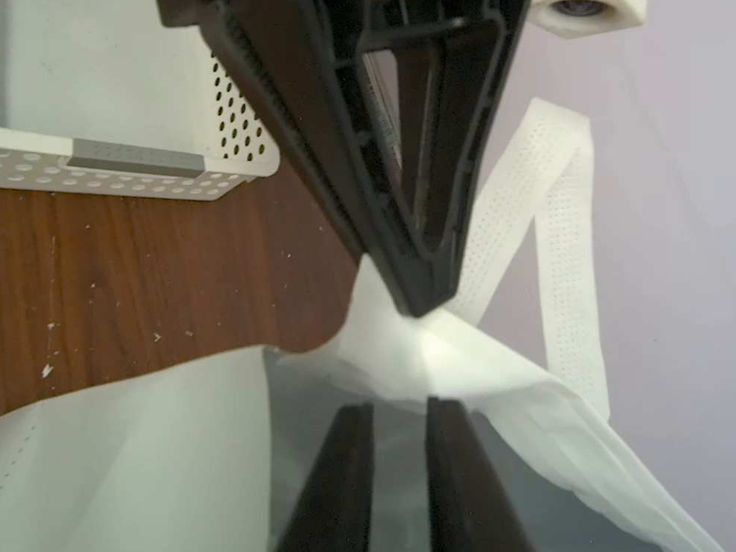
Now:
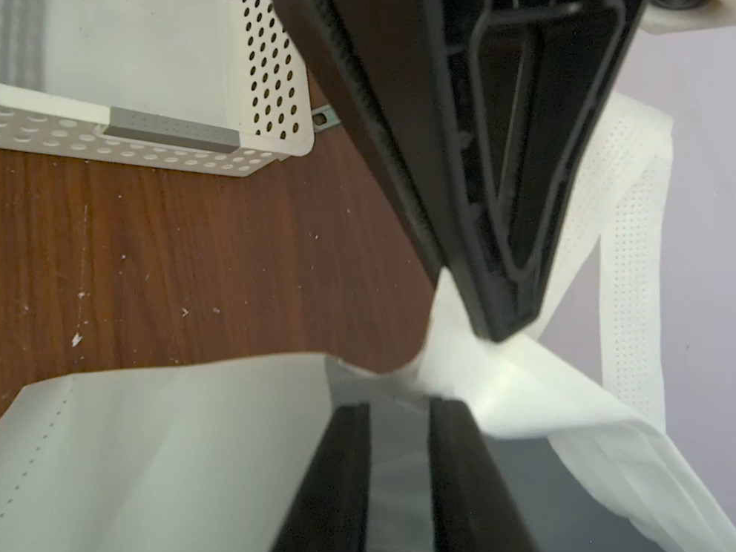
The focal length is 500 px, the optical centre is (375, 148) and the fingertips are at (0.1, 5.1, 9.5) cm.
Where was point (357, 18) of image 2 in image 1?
[263, 42]
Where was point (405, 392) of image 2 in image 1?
[334, 366]
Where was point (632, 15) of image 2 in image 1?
[513, 25]
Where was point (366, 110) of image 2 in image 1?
[281, 119]
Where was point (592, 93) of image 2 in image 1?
[484, 93]
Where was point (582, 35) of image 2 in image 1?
[473, 44]
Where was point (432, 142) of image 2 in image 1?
[336, 143]
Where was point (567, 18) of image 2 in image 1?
[456, 30]
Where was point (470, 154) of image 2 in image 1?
[369, 151]
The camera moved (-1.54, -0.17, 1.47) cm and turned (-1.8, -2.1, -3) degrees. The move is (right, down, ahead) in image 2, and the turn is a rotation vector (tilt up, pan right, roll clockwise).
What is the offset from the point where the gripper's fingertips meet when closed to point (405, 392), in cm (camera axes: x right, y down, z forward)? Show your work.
In image 1: (334, 366)
Lens distortion: small
Corrected for the turn = (334, 366) rotated by (1.8, 2.1, 3) degrees = (342, 345)
Parallax in x = 342 − 405 = -63 px
Pixels from centre = 342 − 375 = -33 px
Depth = (focal length × move right − pixels from centre × move ahead) / parallax = (500 × (-1.54) − (-33) × 1.47) / (-63) = (-770 − (-48.51)) / (-63) = -721.49 / (-63) = 11.5 cm
Right of the camera ≈ 0.7 cm
Down from the camera ≈ 5.3 cm
From the fingertips = (right, down, depth) − fingertips = (0.7, 5.3, 11.5) − (0.1, 5.1, 9.5) = (0.6, 0.2, 2.0) cm
Would the fingertips close on that exact spot? no
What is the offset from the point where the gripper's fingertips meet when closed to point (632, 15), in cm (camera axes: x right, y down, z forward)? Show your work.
In image 1: (513, 25)
Lens distortion: small
Corrected for the turn = (513, 25) rotated by (1.8, 2.1, 3) degrees = (541, 15)
Parallax in x = 541 − 632 = -91 px
Pixels from centre = 541 − 375 = 166 px
Depth = (focal length × move right − pixels from centre × move ahead) / parallax = (500 × (-1.54) − 166 × 1.47) / (-91) = (-770 − 244.02) / (-91) = -1014.02 / (-91) = 11.1 cm
Right of the camera ≈ 5.7 cm
Down from the camera ≈ -2.7 cm
From the fingertips = (right, down, depth) − fingertips = (5.7, -2.7, 11.1) − (0.1, 5.1, 9.5) = (5.6, -7.8, 1.6) cm
Would the fingertips close on that exact spot? no
